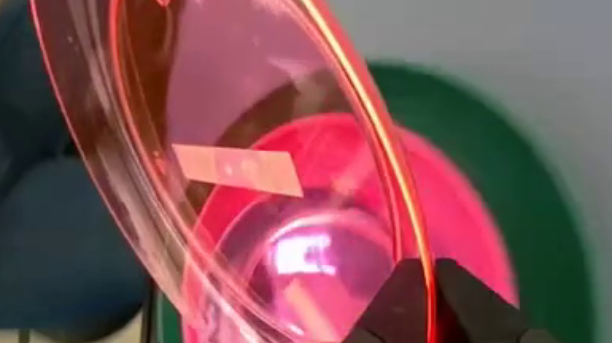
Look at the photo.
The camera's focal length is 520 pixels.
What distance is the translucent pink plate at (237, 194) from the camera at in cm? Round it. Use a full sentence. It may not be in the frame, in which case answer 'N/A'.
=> Relative to the camera, the translucent pink plate at (237, 194) sits at a depth of 16 centimetres.
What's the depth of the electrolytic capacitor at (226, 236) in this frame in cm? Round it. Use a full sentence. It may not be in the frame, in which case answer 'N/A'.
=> N/A
